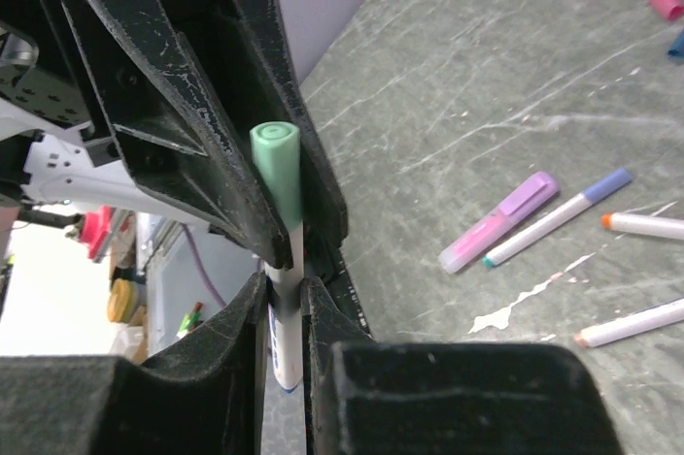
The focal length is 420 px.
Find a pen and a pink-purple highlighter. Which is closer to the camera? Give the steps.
Pen: pixel (616, 179), depth ~ 30.4 cm
Pink-purple highlighter: pixel (538, 188), depth ~ 33.8 cm
Compare the depths: 30.4 < 33.8
Closer to the camera: pen
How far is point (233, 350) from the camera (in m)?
0.082
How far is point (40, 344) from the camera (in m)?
2.601
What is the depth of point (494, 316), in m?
0.356
